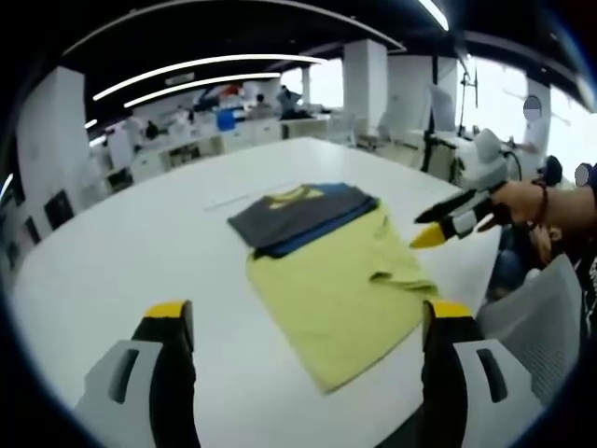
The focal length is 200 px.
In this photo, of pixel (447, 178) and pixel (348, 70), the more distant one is pixel (348, 70).
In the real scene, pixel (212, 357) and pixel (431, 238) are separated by 31.5cm, point to point.
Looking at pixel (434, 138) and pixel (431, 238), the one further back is pixel (434, 138).
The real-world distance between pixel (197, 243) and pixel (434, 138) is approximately 90.6cm.
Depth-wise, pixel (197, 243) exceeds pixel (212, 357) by 18.6cm.
